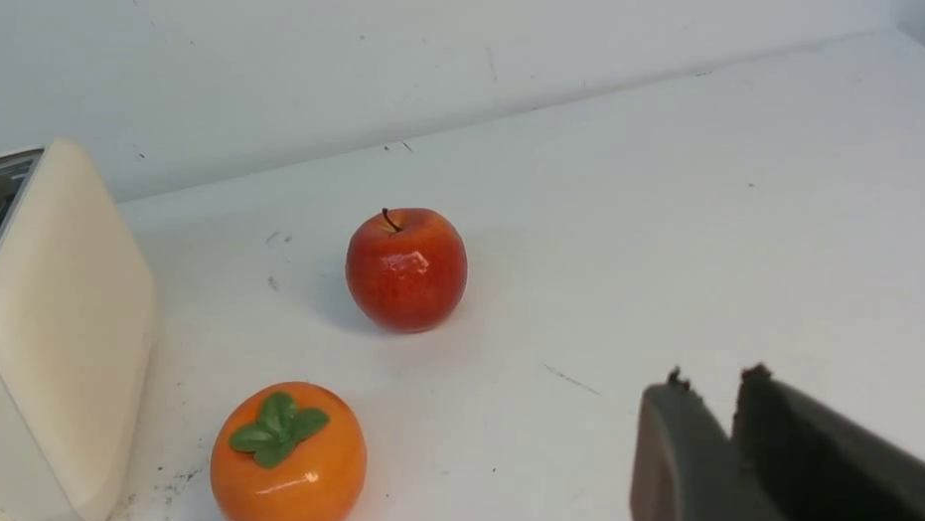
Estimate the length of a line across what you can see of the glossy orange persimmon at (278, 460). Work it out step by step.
Physical span ≈ 8.1 cm
Edge pixels: (216, 440), (362, 489)
Apparent span = sqrt((362 - 216)^2 + (489 - 440)^2) = 154 px
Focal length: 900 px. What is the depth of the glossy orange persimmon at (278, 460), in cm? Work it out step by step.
Distance = focal length * physical span / apparent span = 900 * 8.1 / 154 = 47.3 cm
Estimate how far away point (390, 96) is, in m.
0.835
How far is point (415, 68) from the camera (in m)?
0.819
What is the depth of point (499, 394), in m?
0.530
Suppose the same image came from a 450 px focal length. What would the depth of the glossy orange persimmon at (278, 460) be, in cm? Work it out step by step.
Distance = focal length * physical span / apparent span = 450 * 8.1 / 154 = 23.7 cm
